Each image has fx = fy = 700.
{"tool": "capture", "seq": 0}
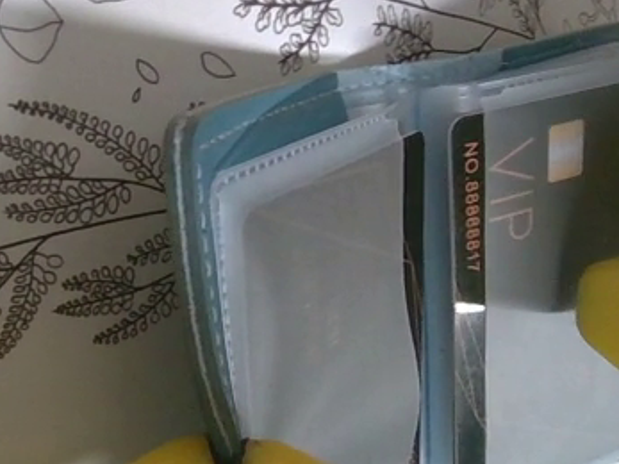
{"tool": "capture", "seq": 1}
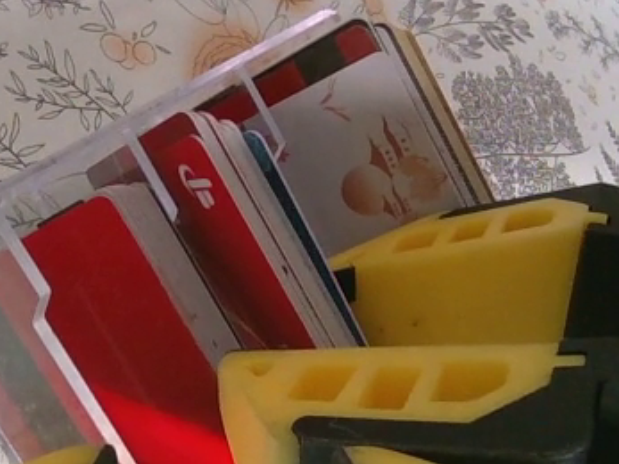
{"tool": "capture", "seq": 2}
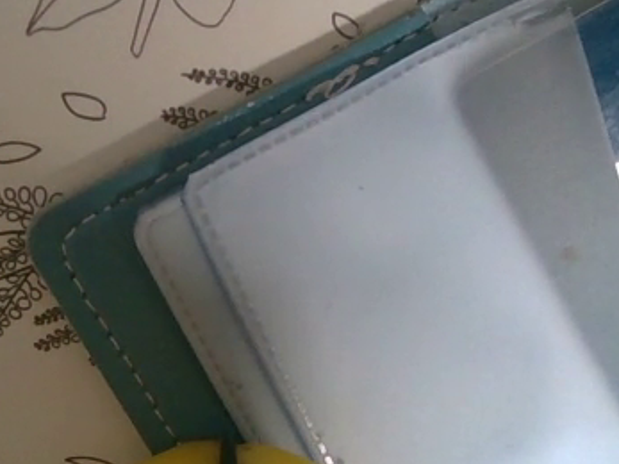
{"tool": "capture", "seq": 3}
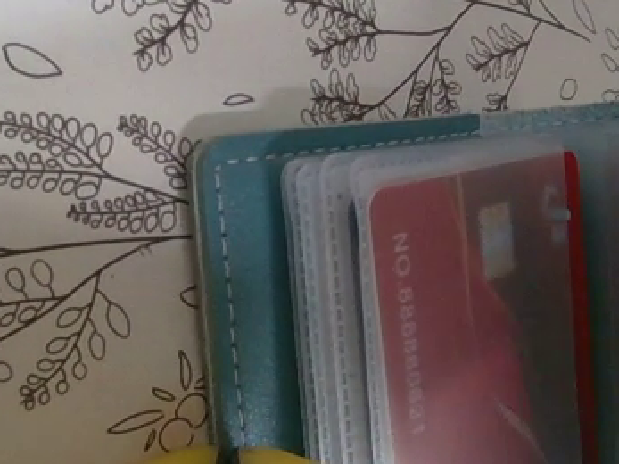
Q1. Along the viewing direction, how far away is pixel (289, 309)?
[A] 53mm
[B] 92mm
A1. B

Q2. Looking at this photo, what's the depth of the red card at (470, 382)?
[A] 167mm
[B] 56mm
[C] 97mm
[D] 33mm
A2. C

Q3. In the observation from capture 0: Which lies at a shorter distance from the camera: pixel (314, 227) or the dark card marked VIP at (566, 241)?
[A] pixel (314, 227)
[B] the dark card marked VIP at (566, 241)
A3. A

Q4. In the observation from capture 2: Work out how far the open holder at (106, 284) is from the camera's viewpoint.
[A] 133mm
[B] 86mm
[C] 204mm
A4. B

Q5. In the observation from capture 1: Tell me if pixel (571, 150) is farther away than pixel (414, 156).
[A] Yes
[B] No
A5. A

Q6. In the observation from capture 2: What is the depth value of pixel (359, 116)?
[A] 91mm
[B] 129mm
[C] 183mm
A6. A

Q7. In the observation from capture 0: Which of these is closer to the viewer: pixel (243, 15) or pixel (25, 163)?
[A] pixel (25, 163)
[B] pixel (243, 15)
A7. A

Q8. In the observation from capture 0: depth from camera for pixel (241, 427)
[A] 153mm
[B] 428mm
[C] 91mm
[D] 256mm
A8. C

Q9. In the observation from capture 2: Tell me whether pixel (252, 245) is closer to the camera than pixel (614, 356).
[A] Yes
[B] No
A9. A

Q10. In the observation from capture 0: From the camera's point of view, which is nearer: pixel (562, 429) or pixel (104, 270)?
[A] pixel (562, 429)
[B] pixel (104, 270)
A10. B

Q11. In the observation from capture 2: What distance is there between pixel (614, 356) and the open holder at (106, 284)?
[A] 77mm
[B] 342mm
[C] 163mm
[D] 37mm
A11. A

